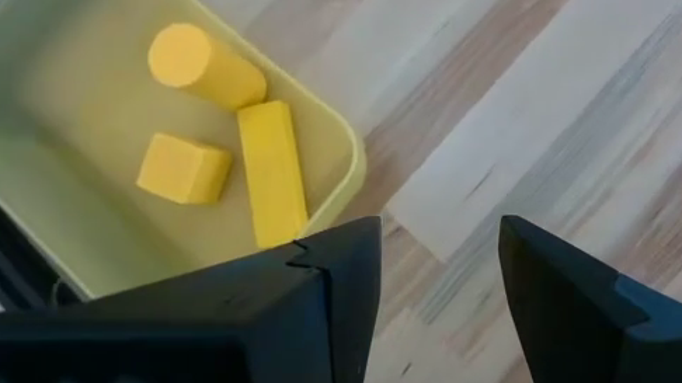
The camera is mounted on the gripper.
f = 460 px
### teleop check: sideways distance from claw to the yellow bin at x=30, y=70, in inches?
8.7in to the left

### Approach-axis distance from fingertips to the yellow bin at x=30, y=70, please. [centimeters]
16.0cm

